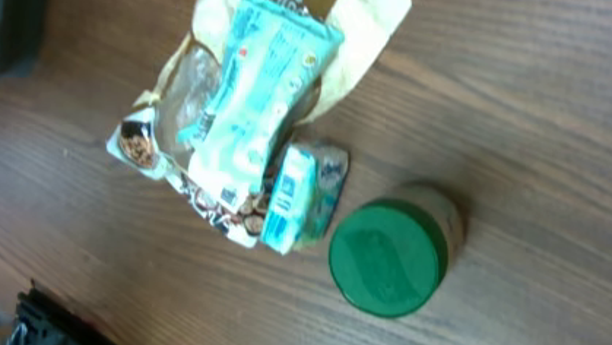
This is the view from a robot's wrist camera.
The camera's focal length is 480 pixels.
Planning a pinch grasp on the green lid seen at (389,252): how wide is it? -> It's about 6.8 centimeters across.
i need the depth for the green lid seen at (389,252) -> Depth: 26.2 centimeters.
